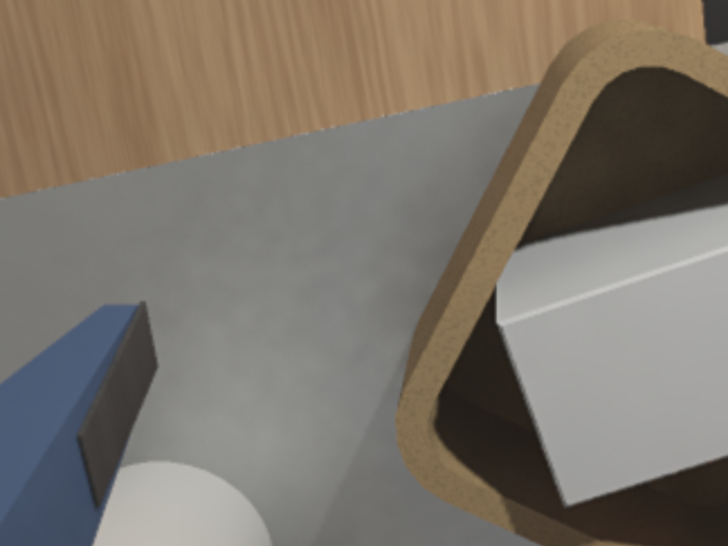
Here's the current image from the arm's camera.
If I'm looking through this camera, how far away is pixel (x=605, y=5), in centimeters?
The depth is 25.2 cm.
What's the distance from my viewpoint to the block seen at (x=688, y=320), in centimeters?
Roughly 20.8 cm.
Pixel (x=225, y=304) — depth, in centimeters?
It's 28.3 cm away.
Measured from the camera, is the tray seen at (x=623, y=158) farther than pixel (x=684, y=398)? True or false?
true
